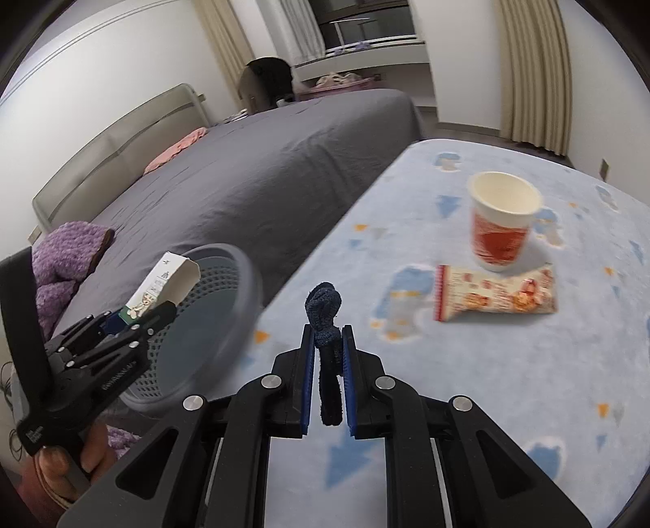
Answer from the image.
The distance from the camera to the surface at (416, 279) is 23.2 cm.
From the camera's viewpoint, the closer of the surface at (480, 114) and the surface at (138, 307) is the surface at (138, 307).
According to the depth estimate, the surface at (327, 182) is 64.6 cm from the camera.
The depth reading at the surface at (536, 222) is 23.0 cm.
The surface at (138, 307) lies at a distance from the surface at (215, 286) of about 23.9 cm.
